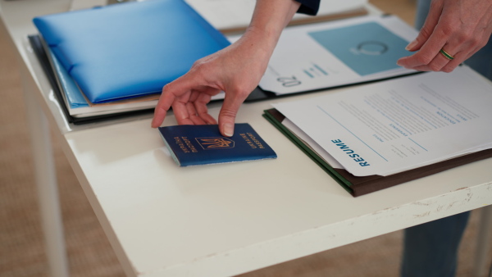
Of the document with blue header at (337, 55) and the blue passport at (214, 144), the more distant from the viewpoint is the document with blue header.
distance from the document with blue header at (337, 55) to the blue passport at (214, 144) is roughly 34.1 cm
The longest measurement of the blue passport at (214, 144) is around 13.6 cm.
